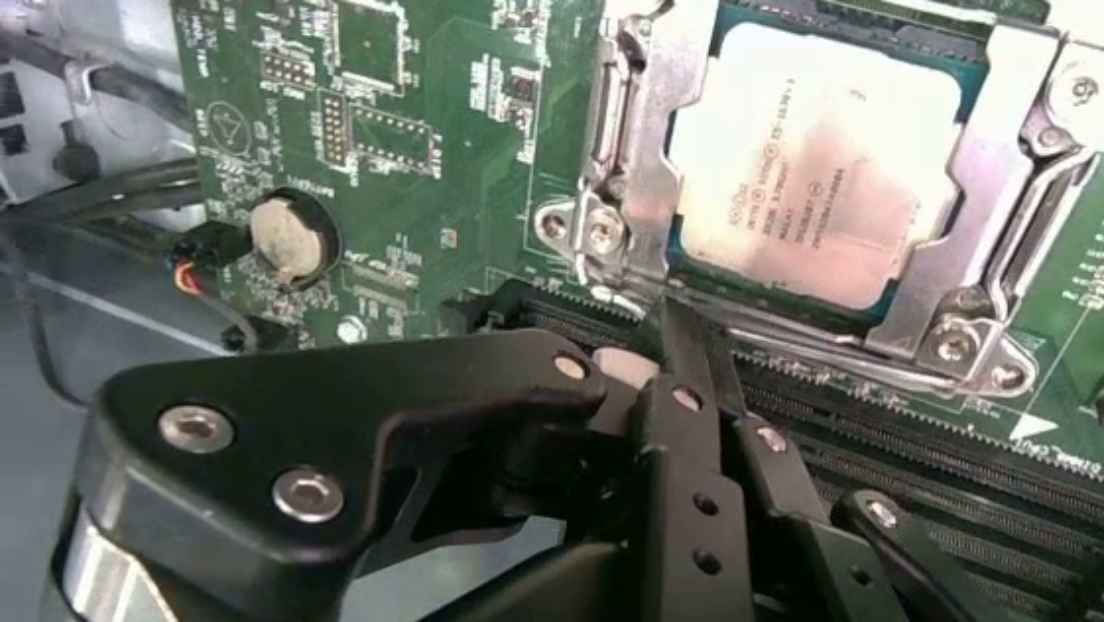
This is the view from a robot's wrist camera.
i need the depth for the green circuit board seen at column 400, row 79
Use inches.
6.3 in
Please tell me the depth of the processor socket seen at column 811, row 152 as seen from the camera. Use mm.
132 mm
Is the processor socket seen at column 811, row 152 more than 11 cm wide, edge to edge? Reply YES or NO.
NO
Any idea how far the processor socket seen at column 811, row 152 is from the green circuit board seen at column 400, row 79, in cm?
8.7 cm
